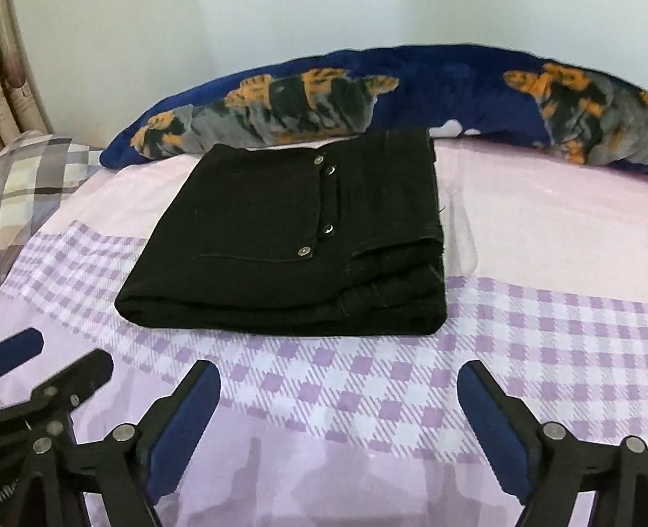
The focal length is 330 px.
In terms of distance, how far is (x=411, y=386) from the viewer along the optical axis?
183 mm

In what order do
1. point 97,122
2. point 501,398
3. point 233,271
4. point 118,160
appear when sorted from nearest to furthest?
1. point 501,398
2. point 233,271
3. point 118,160
4. point 97,122

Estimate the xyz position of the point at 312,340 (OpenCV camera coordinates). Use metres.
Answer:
(-0.008, 0.052, 0.217)

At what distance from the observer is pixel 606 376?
151 millimetres

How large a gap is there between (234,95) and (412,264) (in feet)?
1.191

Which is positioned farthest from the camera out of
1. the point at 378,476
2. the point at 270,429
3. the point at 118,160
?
the point at 118,160

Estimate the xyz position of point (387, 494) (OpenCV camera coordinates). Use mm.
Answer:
(33, 123, 140)

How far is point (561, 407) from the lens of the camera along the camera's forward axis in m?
0.149

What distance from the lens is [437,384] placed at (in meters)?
0.180

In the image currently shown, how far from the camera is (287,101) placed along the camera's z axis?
0.383 m

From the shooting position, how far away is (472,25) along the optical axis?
351 millimetres

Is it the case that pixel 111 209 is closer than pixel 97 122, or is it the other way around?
pixel 111 209

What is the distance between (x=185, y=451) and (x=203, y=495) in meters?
0.113

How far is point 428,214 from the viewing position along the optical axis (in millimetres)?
198

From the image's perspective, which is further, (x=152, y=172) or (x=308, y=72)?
(x=152, y=172)

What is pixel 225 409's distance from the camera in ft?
0.615

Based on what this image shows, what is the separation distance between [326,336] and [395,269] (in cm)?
6.7

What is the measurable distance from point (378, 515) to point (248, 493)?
74 mm

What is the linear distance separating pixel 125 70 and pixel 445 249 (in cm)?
74.5

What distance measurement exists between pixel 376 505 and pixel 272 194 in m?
0.253

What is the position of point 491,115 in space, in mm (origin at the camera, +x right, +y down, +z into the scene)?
(198, -179, 327)

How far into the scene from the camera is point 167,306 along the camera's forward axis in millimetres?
227

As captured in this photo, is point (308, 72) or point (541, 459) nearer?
point (541, 459)
